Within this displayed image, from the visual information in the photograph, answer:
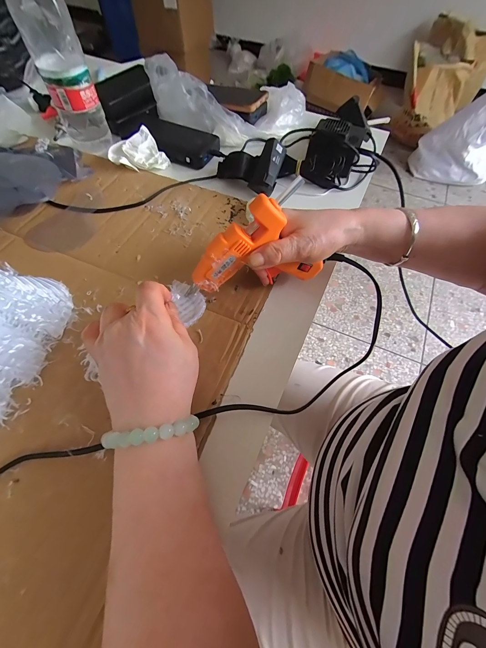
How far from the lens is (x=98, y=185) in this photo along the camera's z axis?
1.330 ft

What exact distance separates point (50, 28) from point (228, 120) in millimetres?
242

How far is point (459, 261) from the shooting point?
28.8 centimetres

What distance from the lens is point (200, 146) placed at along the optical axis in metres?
0.449

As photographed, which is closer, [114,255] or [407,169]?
[114,255]

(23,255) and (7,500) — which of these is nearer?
(7,500)

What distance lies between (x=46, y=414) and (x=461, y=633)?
0.305 m

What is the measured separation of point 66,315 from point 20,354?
0.060 metres

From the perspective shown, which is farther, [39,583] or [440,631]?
[39,583]

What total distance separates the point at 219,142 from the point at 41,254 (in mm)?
332

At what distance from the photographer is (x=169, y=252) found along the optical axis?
1.113ft

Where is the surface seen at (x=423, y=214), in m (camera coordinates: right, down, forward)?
(0.190, -0.115, 0.283)

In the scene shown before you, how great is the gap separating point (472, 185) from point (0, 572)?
2.484 m

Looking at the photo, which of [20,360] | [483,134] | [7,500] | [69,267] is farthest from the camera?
[483,134]

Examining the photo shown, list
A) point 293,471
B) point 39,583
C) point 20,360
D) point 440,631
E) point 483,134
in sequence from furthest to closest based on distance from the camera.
1. point 483,134
2. point 293,471
3. point 20,360
4. point 39,583
5. point 440,631

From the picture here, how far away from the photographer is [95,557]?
19.9 cm

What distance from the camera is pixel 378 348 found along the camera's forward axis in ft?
3.812

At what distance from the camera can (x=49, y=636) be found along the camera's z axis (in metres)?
0.176

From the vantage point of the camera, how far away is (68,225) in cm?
36.3

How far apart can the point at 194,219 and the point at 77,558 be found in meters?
0.367

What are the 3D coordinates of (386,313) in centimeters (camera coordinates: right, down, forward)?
(66.9, -5.0, 125.3)

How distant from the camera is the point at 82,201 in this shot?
0.380 metres

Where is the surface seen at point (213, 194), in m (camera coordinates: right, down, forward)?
(-0.044, -0.194, 0.402)
